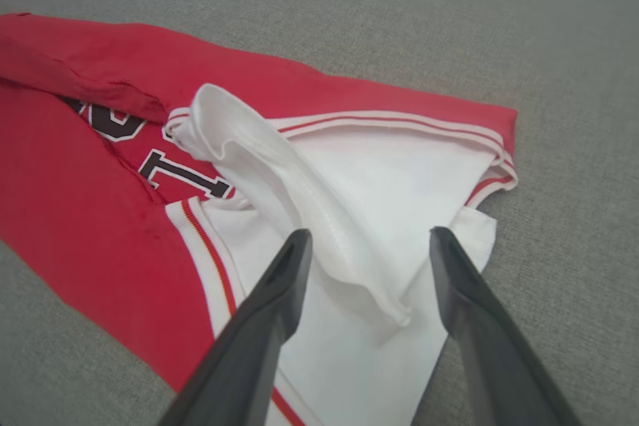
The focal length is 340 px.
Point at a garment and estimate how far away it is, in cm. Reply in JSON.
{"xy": [117, 209], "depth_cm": 17.1}
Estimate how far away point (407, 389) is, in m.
0.128
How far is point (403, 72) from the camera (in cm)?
19.6
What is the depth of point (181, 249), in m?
0.156
